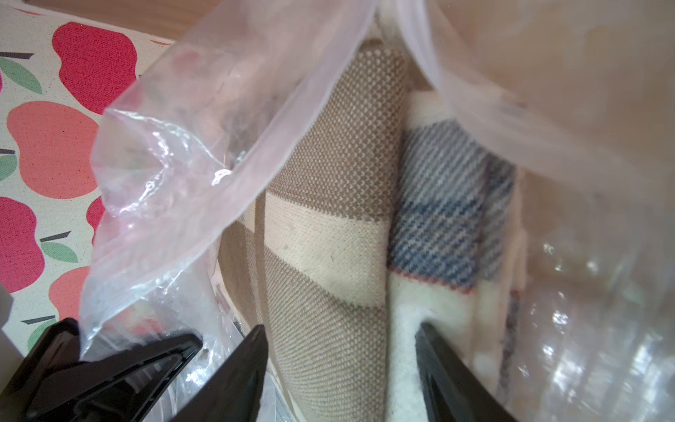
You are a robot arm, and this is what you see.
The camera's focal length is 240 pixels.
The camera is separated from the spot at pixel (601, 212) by 89mm.
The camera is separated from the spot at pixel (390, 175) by 86mm.
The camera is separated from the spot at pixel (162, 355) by 153mm.
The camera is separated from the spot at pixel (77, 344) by 129mm.
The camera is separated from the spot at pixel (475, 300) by 76mm.
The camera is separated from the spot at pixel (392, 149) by 85mm.
